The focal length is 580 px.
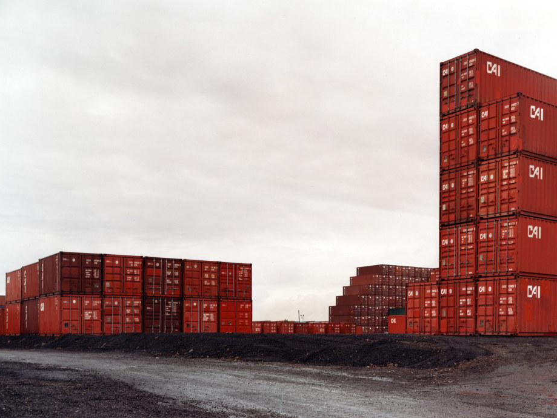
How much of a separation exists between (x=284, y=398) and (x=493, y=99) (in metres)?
20.0

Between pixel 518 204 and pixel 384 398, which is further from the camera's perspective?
pixel 518 204

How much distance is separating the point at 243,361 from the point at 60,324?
16.9 meters

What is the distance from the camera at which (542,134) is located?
2544 centimetres

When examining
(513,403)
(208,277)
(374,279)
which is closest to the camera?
(513,403)

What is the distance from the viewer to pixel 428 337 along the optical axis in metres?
22.5

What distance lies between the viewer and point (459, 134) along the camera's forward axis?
26938 mm

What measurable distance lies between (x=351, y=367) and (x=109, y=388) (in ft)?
30.4

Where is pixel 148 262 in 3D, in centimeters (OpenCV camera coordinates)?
(-856, 351, 3794)

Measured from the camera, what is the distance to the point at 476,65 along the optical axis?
86.8 ft

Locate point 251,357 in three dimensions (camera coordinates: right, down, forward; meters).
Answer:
(-1.11, 6.05, 23.52)

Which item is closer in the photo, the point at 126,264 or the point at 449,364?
the point at 449,364

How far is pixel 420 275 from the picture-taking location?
5901cm

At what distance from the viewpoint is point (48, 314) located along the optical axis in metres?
37.1

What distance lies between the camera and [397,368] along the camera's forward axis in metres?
18.8

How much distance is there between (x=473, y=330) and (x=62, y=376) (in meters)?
17.0

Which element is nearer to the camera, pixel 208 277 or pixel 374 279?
pixel 208 277

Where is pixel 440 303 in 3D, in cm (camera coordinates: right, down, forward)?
(749, 436, 2657)

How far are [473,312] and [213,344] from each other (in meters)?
11.6

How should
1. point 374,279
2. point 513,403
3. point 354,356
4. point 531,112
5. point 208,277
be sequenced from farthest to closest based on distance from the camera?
point 374,279 > point 208,277 > point 531,112 > point 354,356 > point 513,403

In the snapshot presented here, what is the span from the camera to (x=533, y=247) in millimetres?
24476

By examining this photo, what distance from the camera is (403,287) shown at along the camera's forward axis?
5861 cm

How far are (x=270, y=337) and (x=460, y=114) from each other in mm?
13568
